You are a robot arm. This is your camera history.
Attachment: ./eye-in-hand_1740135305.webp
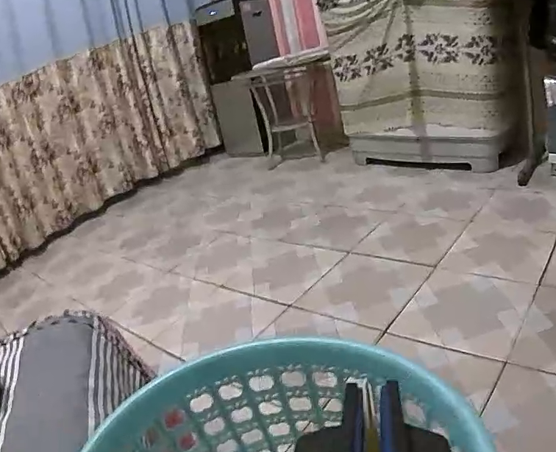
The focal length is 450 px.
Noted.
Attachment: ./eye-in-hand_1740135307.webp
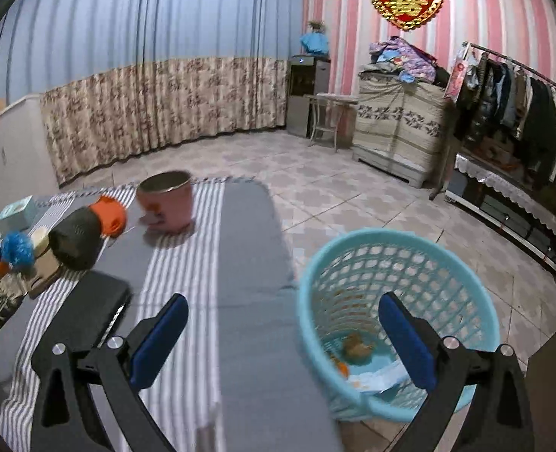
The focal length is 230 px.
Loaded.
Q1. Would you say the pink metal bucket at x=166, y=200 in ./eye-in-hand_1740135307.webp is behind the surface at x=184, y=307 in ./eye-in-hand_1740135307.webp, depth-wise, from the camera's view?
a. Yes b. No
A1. a

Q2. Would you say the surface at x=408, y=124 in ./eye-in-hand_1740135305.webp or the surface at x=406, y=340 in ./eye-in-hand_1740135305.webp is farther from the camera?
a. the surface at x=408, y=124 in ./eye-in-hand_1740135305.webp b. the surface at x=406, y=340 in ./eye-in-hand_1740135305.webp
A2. a

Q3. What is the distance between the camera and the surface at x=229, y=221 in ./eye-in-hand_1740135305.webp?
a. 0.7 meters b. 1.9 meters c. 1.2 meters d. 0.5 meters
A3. b

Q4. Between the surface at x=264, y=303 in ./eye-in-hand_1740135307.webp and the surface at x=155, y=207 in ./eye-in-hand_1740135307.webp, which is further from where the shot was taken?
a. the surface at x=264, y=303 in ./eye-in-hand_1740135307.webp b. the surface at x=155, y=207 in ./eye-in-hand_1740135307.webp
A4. b

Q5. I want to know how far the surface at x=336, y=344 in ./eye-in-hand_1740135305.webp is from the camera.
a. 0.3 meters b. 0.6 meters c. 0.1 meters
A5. a

